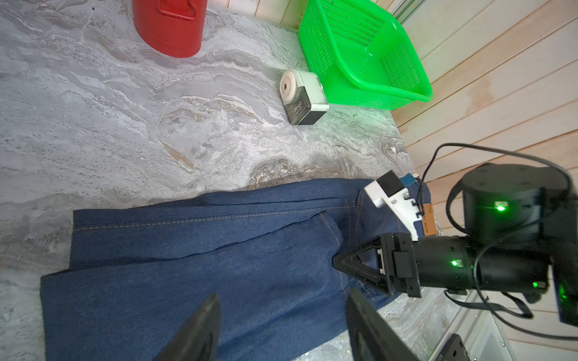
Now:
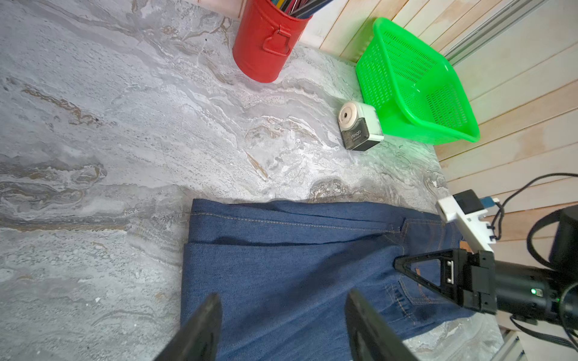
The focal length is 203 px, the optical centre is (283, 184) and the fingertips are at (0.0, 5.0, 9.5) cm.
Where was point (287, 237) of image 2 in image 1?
[220, 233]
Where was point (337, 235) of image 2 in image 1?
[282, 220]
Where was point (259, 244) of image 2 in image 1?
[183, 247]
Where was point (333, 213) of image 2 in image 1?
[276, 197]
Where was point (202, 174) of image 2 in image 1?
[99, 175]
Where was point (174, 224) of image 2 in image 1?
[62, 243]
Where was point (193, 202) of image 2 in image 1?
[74, 215]
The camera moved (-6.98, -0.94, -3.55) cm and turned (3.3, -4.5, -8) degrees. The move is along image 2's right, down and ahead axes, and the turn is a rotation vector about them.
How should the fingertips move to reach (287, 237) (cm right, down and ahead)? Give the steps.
Match in image 1: (220, 233)
Lens distortion: small
With the camera's turn undone = (220, 233) rotated by (-3.3, 4.5, 8) degrees = (229, 236)
Disparity in x = 229 - 287 = -58 px
Pixels from centre = 229 - 283 = -54 px
Depth = (focal length * move right - pixels from centre * move ahead) / disparity = (203 * (-6.98) - (-54) * (-3.55)) / (-58) = (-1416.94 - 191.7) / (-58) = -1608.64 / (-58) = 27.7 cm
Right of the camera ~ 0.6 cm
Down from the camera ~ 6.8 cm
Offset = (right, down, depth) - fingertips = (0.6, 6.8, 27.7) - (0.0, 5.0, 9.5) = (0.6, 1.8, 18.2) cm
Is that point where the fingertips would close? no
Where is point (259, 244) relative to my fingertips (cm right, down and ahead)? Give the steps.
Match in image 1: (183, 247)
Lens distortion: small
With the camera's turn undone = (183, 247) rotated by (-3.3, 4.5, 8) degrees = (192, 244)
Disparity in x = 192 - 259 = -67 px
Pixels from centre = 192 - 283 = -91 px
Depth = (focal length * move right - pixels from centre * move ahead) / disparity = (203 * (-6.98) - (-91) * (-3.55)) / (-67) = (-1416.94 - 323.05) / (-67) = -1739.99 / (-67) = 26.0 cm
Right of the camera ~ -3.1 cm
Down from the camera ~ 7.2 cm
Offset = (right, down, depth) - fingertips = (-3.1, 7.2, 26.0) - (0.0, 5.0, 9.5) = (-3.1, 2.2, 16.5) cm
Is that point where the fingertips would close? no
